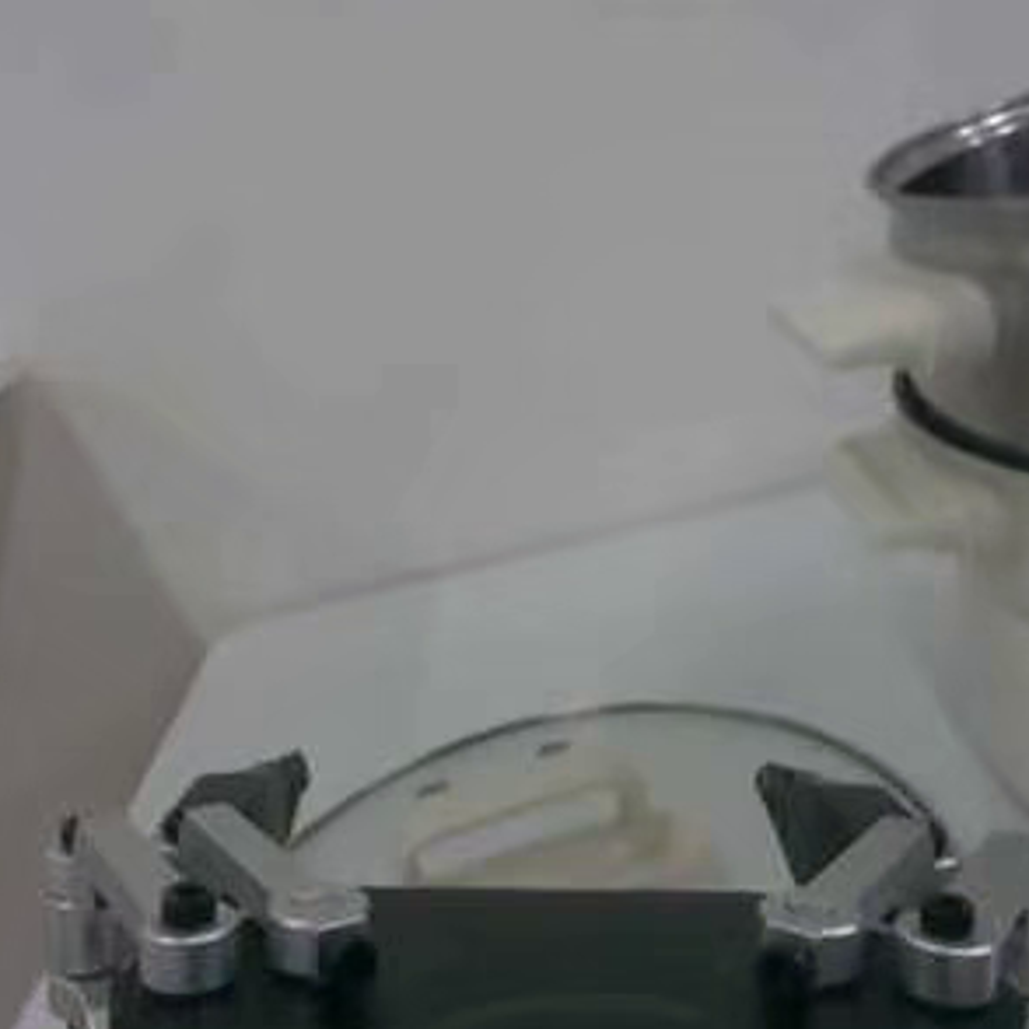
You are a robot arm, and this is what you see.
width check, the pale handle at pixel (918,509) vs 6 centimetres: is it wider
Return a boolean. False
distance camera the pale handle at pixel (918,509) Around 35.0 centimetres
